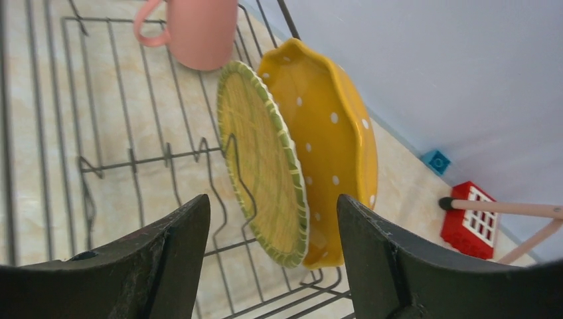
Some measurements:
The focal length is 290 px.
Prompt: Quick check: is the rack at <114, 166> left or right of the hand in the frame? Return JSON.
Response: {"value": "left"}

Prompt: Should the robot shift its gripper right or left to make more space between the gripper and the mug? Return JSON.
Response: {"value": "right"}

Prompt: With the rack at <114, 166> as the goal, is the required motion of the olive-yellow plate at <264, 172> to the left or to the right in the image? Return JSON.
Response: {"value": "left"}

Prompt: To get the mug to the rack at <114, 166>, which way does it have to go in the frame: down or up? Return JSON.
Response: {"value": "down"}

